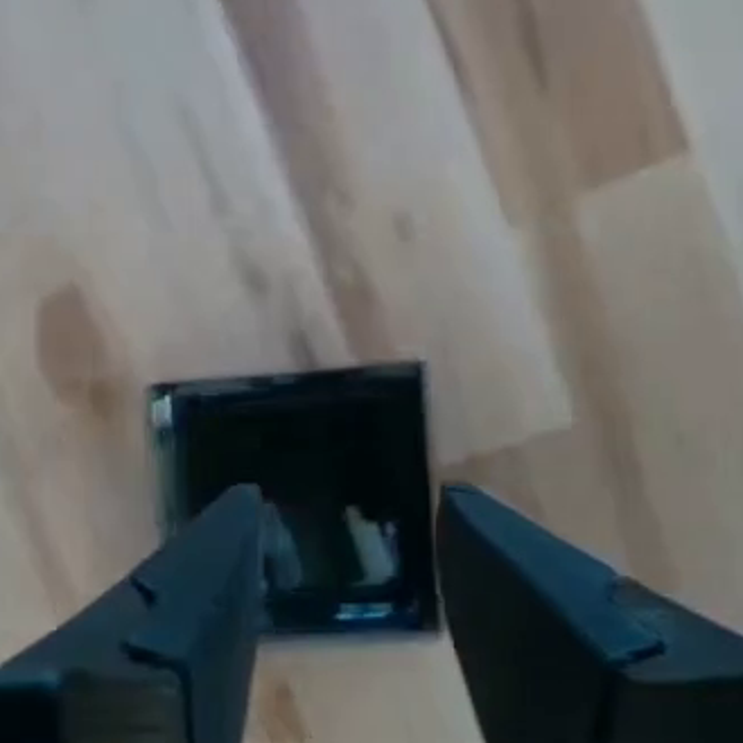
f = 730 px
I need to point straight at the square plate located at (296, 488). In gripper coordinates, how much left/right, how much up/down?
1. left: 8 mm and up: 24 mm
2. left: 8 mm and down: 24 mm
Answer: 2
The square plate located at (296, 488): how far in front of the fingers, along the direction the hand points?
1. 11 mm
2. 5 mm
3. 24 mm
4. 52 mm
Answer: 4
